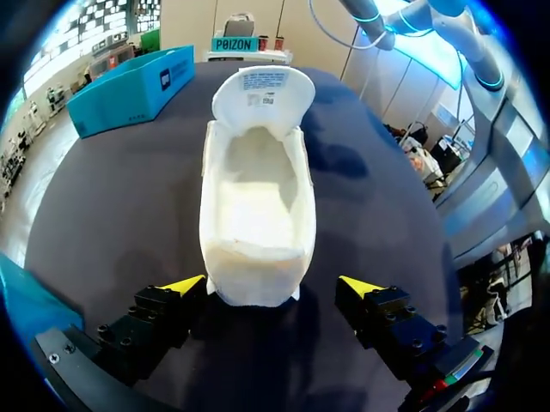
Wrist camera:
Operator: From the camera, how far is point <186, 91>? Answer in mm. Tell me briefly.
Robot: Relative to the camera, point <186, 91> sits at a depth of 410 mm.
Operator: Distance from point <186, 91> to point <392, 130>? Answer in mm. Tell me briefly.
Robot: A straight line from point <392, 130> to point <186, 91> would be 2708 mm long.
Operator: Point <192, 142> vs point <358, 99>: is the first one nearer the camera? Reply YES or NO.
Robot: YES
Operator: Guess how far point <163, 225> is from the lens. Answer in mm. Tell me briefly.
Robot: The distance from the camera to point <163, 225> is 196 mm.
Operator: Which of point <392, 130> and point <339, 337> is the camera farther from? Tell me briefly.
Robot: Between point <392, 130> and point <339, 337>, the more distant from the lens is point <392, 130>.
